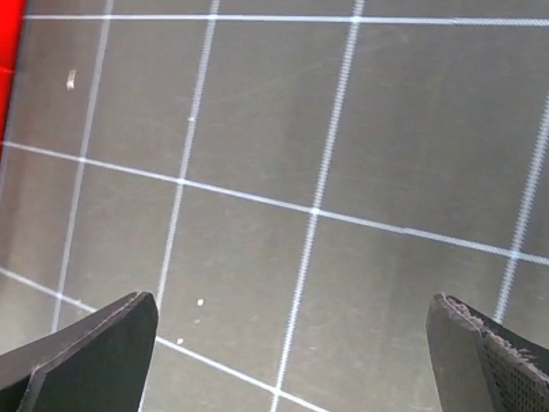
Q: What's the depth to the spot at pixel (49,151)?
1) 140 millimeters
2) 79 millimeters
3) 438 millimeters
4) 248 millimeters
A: 3)
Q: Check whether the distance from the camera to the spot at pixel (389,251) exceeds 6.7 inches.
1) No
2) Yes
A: 2)
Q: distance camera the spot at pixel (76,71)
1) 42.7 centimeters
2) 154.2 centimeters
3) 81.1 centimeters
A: 1)
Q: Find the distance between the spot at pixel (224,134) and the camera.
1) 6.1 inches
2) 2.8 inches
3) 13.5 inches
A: 3)
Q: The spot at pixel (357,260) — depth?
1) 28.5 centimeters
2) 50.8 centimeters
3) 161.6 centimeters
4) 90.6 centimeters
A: 1)
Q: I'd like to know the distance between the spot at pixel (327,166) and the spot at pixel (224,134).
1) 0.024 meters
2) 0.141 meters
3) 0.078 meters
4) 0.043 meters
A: 3)
